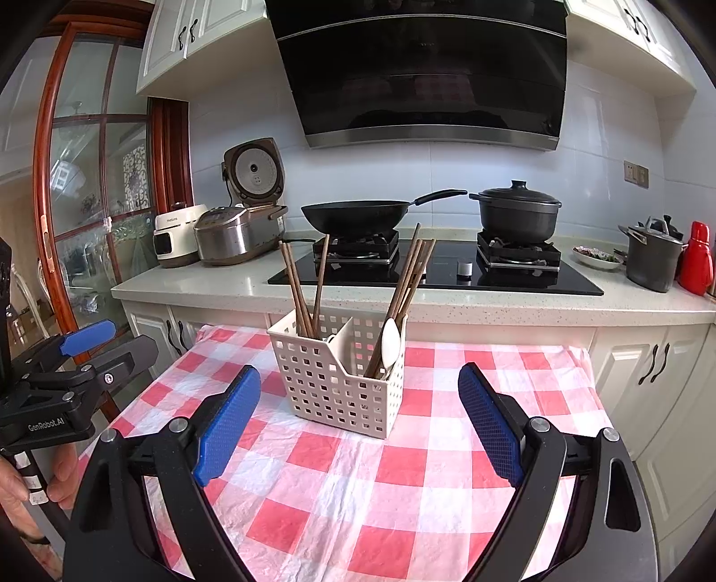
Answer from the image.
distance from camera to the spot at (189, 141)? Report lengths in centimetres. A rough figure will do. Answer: 108 centimetres.
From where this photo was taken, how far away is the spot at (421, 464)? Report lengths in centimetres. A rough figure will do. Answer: 28 centimetres.
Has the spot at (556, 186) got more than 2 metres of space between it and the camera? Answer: No.
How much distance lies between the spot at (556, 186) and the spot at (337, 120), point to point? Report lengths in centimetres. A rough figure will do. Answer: 86 centimetres.
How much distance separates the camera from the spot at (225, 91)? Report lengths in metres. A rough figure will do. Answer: 0.94 metres.
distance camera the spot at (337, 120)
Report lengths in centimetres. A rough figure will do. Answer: 80 centimetres.
